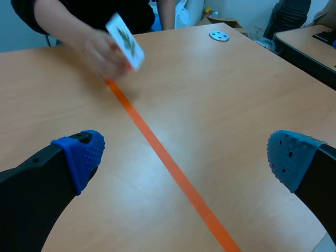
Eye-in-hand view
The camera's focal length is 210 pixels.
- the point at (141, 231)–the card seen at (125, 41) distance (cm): 32
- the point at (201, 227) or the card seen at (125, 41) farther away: card seen at (125, 41)
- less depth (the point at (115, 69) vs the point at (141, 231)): point at (141, 231)
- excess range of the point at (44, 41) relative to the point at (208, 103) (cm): 50
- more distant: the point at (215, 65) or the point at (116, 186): point at (215, 65)
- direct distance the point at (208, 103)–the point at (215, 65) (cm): 17
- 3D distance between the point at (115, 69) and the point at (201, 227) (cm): 32
